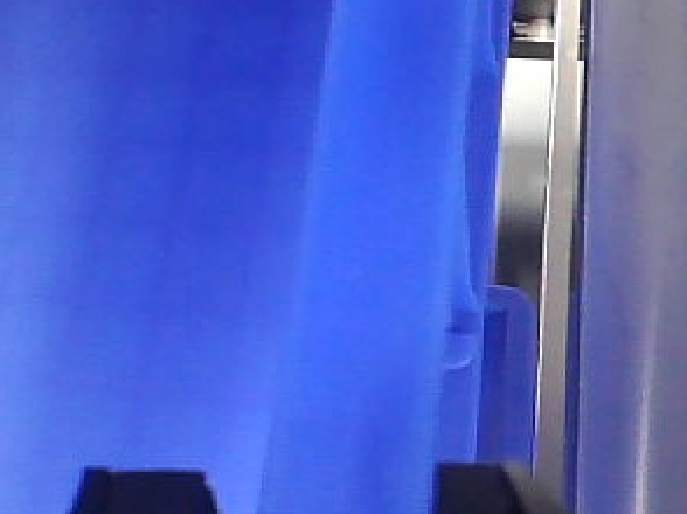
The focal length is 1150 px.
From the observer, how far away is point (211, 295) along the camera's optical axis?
291 mm

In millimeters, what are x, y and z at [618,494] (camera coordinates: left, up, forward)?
(-79, -68, 341)

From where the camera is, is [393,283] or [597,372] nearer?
[393,283]

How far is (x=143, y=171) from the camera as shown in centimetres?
30.5

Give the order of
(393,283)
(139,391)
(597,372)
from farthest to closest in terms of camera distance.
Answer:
(597,372)
(139,391)
(393,283)

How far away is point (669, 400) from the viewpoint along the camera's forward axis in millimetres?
357

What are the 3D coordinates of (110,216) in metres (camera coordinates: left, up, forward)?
(0.061, 0.011, 0.301)

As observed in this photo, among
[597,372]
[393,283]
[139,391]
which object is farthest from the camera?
[597,372]

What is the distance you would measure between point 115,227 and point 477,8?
0.17m

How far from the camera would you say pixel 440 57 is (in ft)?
0.46

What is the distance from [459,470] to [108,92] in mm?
226

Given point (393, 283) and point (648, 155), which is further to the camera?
point (648, 155)

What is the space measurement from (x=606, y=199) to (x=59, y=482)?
0.21 meters

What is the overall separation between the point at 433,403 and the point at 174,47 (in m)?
0.23

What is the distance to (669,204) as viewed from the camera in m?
0.40

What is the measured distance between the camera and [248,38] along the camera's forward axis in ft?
1.04

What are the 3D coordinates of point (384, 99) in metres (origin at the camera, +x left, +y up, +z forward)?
(-0.005, 0.019, 0.136)

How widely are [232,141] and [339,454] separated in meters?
0.21

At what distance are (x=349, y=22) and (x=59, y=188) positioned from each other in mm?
179

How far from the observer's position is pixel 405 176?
129 mm

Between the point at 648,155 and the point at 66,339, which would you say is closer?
the point at 66,339

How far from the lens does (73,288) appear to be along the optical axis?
0.961 ft

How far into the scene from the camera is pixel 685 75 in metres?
0.43
